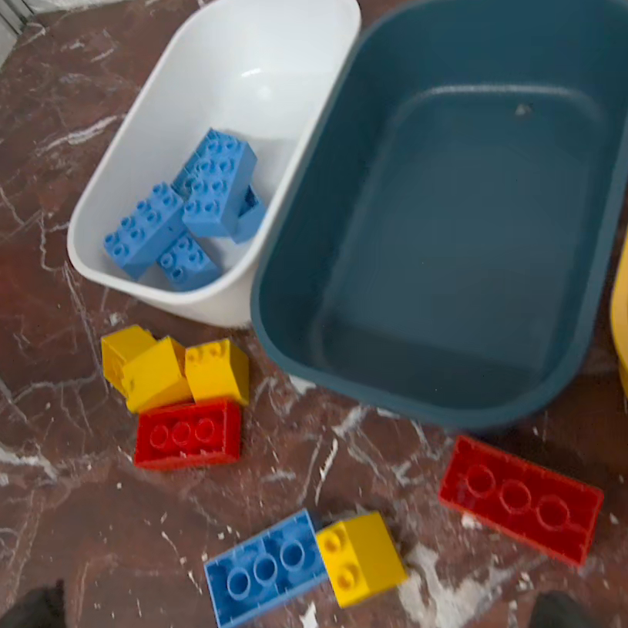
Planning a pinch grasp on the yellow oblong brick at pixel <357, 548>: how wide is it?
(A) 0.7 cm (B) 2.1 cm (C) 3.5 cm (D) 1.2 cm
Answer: (C)
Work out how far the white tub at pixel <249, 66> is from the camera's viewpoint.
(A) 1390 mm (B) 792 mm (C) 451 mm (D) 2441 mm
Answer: (C)
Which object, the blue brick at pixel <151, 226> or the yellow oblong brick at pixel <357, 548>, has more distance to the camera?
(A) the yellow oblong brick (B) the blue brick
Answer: (B)
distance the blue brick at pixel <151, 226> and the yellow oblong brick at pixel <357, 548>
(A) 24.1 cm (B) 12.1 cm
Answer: (A)
